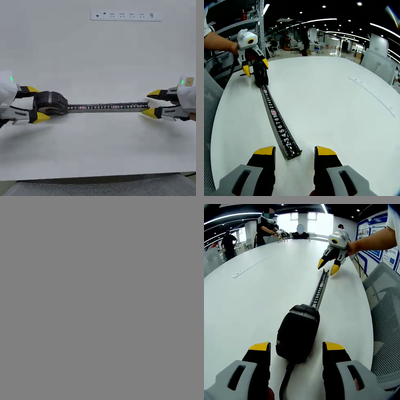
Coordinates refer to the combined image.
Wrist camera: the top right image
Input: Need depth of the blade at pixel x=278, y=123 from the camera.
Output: 16.0 cm
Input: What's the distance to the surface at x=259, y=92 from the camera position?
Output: 26.4 cm
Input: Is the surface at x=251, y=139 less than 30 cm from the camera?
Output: yes
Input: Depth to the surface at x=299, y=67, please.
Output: 44.3 cm
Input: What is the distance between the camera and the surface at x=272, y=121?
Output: 16.3 cm
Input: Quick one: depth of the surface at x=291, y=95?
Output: 24.8 cm
